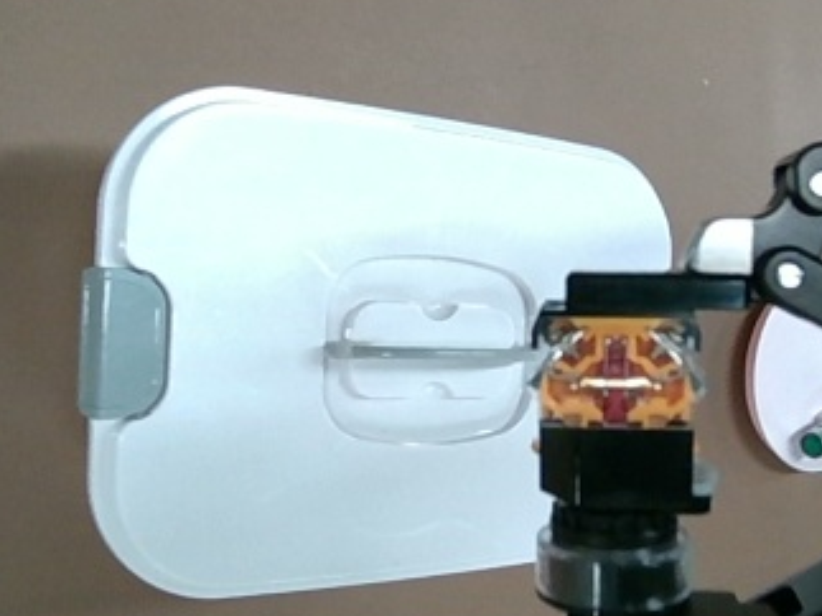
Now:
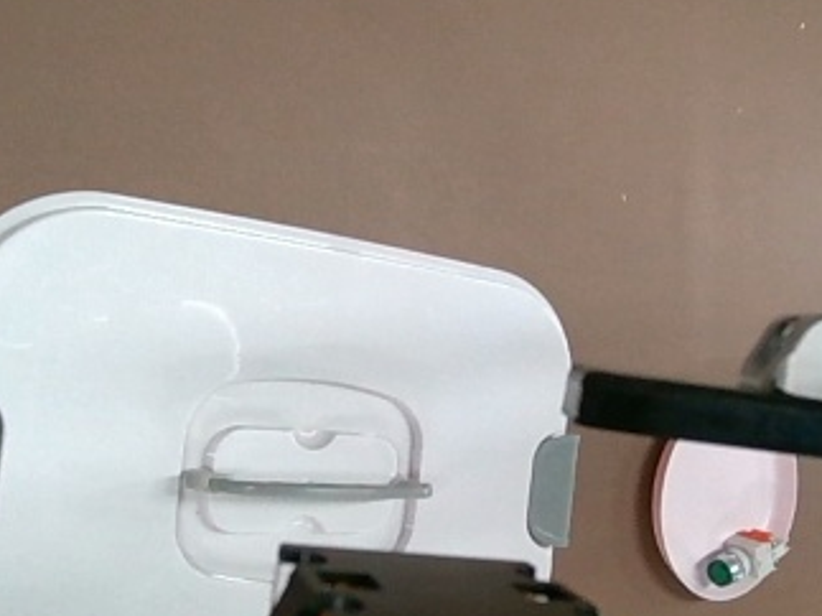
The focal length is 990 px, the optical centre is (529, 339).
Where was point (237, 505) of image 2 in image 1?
[376, 371]
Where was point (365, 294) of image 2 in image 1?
[476, 174]
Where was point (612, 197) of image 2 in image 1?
[693, 81]
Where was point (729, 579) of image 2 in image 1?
out of view
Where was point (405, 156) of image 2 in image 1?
[495, 50]
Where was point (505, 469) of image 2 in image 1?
hidden
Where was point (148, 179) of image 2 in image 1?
[261, 84]
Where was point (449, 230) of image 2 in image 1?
[539, 121]
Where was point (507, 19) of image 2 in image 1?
out of view
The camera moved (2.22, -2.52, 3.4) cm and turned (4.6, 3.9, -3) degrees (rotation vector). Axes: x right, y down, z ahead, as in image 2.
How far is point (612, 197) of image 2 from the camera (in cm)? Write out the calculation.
Same point in image 1: (693, 81)
Lens distortion: small
With the camera's turn undone = (693, 81) rotated by (-4.6, -3.9, 3) degrees = (633, 173)
Shift in y = 173 - 197 = -24 px
Pixels from centre = 173 - 339 = -166 px
Depth = (focal length * move down - pixels from centre * move ahead) / shift = (990 * (-2.52) - (-166) * 3.4) / (-24) = (-2494.8 - (-564.4)) / (-24) = -1930.4 / (-24) = 80.4 cm
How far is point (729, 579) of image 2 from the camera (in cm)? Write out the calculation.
Same point in image 1: out of view, so can't triangulate
Depth by eye ≈ 86.2 cm
